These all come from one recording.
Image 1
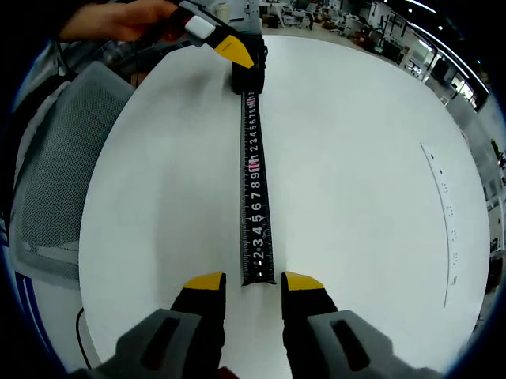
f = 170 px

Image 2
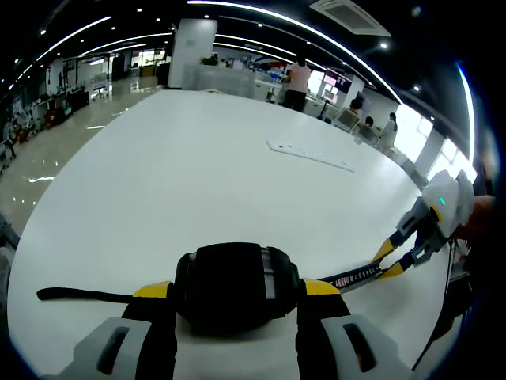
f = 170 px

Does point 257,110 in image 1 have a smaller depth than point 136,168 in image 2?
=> yes
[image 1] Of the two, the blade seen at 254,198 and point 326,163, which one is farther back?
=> point 326,163
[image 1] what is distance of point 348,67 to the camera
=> 26.5 centimeters
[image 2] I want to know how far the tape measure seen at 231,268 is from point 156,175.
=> 21.3 centimeters
